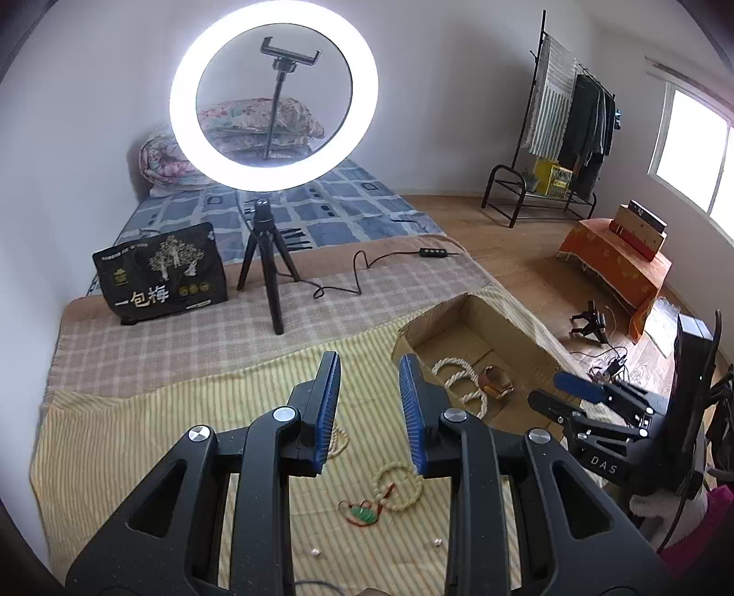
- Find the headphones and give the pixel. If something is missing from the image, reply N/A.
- N/A
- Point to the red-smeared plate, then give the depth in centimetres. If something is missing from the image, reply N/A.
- N/A
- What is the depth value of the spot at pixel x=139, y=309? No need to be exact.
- 37 cm
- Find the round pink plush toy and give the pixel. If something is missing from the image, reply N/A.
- N/A
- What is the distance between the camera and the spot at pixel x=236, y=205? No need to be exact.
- 80 cm
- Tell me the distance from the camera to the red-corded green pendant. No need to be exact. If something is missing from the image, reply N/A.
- 23 cm
